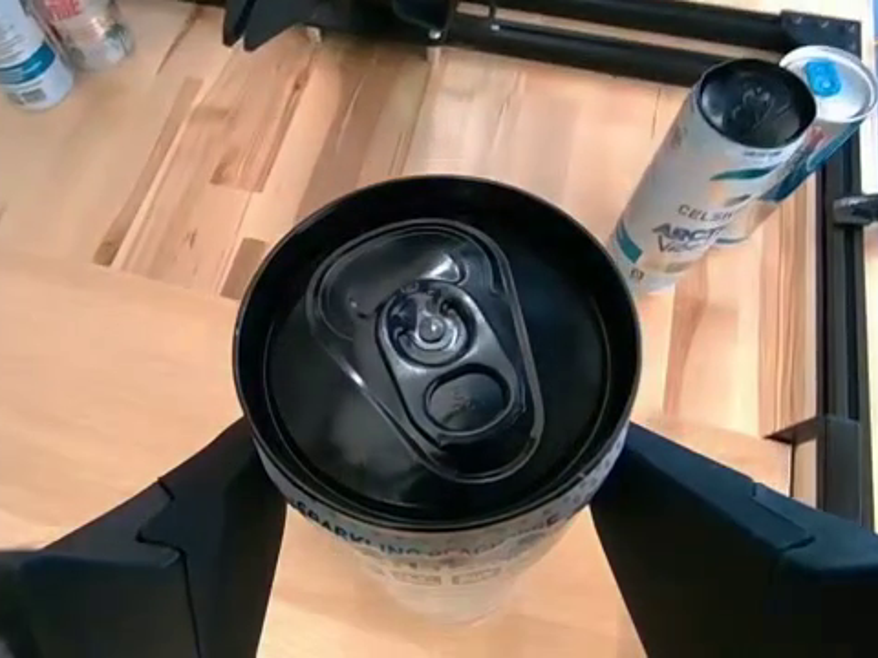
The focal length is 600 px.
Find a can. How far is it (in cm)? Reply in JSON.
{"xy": [730, 145], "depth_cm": 27.7}
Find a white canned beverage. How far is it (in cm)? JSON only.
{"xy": [438, 350], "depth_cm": 7.9}
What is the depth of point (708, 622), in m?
0.070
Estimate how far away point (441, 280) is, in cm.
8.3
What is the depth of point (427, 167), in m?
0.462
